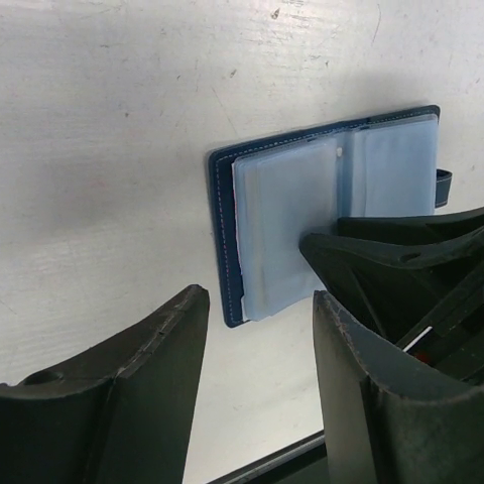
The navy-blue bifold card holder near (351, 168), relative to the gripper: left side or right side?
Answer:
right
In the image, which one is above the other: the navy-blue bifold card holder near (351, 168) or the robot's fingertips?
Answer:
the navy-blue bifold card holder near (351, 168)
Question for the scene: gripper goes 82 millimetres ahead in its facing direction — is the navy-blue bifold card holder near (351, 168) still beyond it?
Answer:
yes
